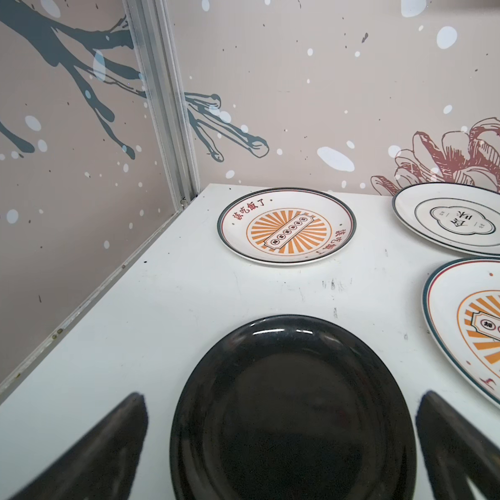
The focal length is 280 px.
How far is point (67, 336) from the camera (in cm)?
25.4
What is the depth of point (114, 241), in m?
0.392
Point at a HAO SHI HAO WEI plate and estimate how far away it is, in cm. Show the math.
Position in the image: (286, 226)
Edge pixels: (218, 226), (355, 226)
Span in the image = 355 - 218 = 137 px
Physical span: about 17.7 cm
Depth = focal length * physical span / span in the image = 280 * 17.7 / 137 = 36.2 cm
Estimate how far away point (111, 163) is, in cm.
37.8
